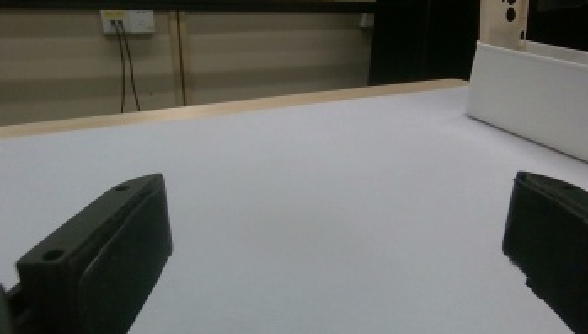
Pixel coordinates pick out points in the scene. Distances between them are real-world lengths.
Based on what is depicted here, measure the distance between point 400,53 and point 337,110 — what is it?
1124mm

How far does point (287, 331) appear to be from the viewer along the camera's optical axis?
18.5 centimetres

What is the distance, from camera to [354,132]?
41.0cm

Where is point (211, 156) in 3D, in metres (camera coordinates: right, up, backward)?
(-0.076, 0.010, -0.339)

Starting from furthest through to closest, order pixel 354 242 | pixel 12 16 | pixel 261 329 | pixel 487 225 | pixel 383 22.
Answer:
pixel 383 22
pixel 12 16
pixel 487 225
pixel 354 242
pixel 261 329

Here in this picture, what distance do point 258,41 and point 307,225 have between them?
1.45 meters

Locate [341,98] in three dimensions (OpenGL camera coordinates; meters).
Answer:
(0.075, 0.108, -0.579)

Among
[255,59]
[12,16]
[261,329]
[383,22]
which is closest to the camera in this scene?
[261,329]

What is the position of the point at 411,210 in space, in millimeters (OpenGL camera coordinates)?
(93, -34, -286)

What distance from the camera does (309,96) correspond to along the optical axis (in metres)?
0.58

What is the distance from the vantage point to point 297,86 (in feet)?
5.83

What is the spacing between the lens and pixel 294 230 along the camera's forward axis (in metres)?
0.26

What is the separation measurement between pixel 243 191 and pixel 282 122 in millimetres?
147

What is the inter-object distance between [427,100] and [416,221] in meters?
0.30

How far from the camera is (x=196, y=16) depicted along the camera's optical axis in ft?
4.61

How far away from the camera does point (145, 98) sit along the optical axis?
1435 millimetres

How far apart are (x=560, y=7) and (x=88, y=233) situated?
501 mm

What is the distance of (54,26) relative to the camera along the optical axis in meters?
1.18

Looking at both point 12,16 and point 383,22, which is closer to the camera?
point 12,16

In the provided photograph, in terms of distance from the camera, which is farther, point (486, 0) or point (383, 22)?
point (383, 22)

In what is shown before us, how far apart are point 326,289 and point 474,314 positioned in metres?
0.08

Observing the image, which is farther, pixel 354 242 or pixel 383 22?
pixel 383 22

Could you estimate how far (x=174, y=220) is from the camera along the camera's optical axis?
0.26 m
